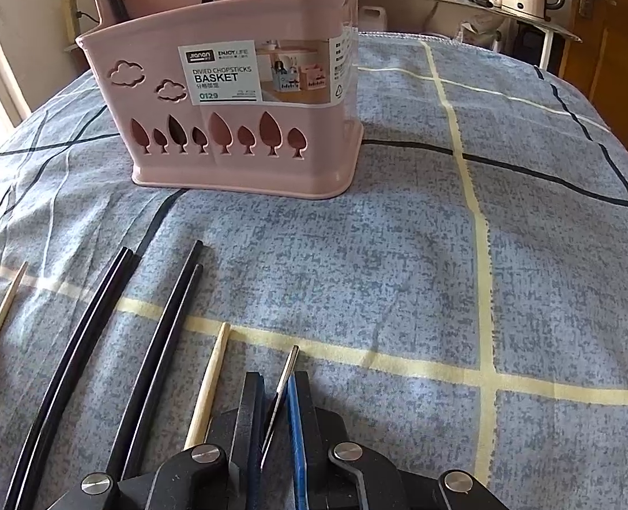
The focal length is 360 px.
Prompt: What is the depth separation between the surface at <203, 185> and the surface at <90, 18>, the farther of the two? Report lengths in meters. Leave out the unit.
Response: 0.847

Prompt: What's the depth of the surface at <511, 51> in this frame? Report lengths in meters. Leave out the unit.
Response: 1.137

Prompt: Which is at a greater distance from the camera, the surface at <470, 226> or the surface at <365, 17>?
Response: surface at <365, 17>

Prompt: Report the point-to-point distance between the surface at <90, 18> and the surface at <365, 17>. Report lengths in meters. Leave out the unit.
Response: 1.145

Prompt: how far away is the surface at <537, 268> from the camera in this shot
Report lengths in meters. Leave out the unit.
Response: 0.153

